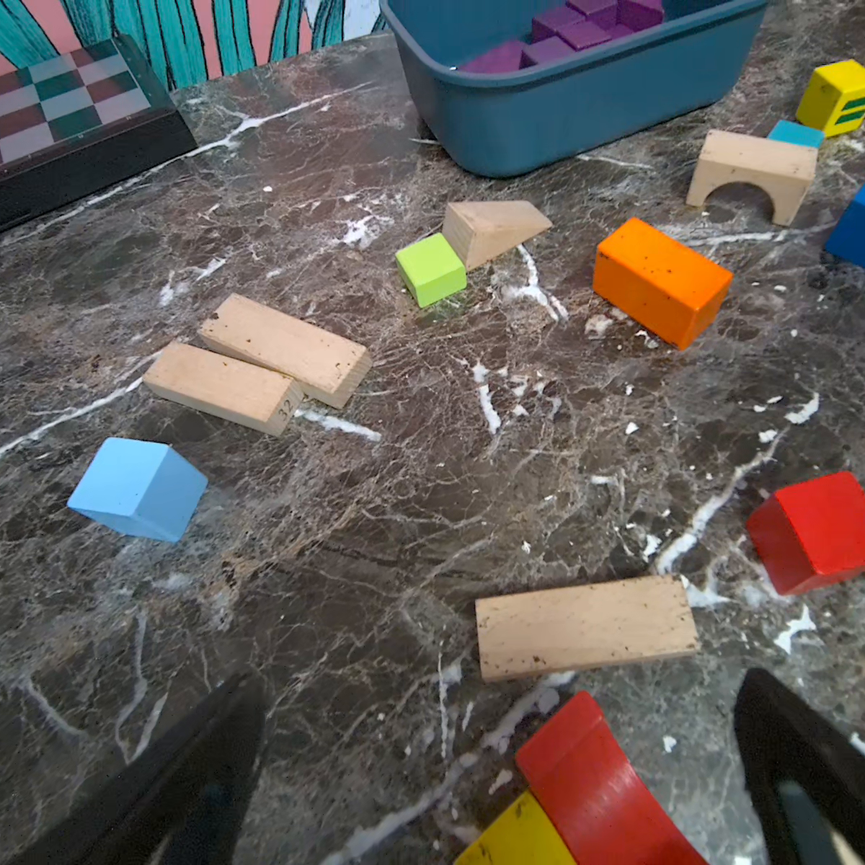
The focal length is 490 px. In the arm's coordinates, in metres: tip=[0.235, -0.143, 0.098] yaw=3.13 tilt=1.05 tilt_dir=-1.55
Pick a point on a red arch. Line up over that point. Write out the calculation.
Red arch: pixel (587, 781)
Going straight down, the gripper lands at: (510, 723)
Offset right in the picture ≈ 0.023 m
Offset up in the picture ≈ -0.015 m
Picture right, in the arm's axes = (cos(yaw), sin(yaw)) = (cos(3.13), sin(3.13)) = (-1.000, 0.012)
Picture up, in the arm's axes = (-sin(yaw), cos(yaw)) = (-0.012, -1.000)
Move = offset right × picture right + offset up × picture up = 0.023 × (-1.000, 0.012) + (-0.015) × (-0.012, -1.000) = (-0.023, 0.015) m
New position = tip + move = (0.235, -0.143) + (-0.023, 0.015) = (0.212, -0.128) m
Distance to move = √((-0.023)² + 0.015²) = 0.027 m
Lined up before moving (within 0.02 m)? 0.027 ≥ 0.02, so no
